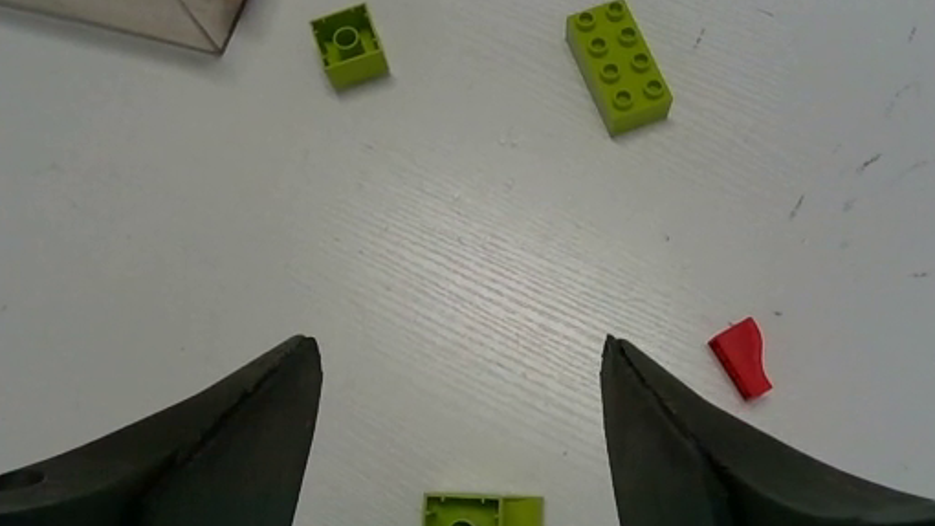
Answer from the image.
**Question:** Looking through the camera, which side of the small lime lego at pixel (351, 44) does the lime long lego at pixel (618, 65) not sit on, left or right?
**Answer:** left

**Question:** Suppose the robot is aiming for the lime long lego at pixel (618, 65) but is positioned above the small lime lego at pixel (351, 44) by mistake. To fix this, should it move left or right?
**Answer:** right

